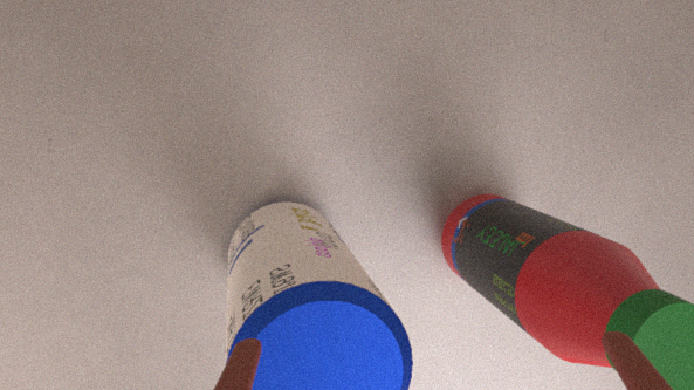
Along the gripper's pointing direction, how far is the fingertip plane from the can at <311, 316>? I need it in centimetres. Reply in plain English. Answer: The approach-axis offset between the TCP and the can at <311, 316> is 4.2 centimetres.
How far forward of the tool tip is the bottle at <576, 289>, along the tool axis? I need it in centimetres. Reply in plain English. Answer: Depth-wise, along the approach, the bottle at <576, 289> lies in front of the fingers by 7.9 centimetres.
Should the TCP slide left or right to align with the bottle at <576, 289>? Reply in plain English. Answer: Relative to my fingers, the bottle at <576, 289> is on my right.
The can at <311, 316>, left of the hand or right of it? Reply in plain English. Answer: To line up with the can at <311, 316>, the gripper must shift left.
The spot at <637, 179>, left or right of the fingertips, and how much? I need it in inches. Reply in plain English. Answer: In the left-right direction, the spot at <637, 179> is displaced from the claw by 5.2 inches right.
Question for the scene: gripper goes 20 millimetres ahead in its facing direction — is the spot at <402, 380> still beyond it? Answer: Yes.
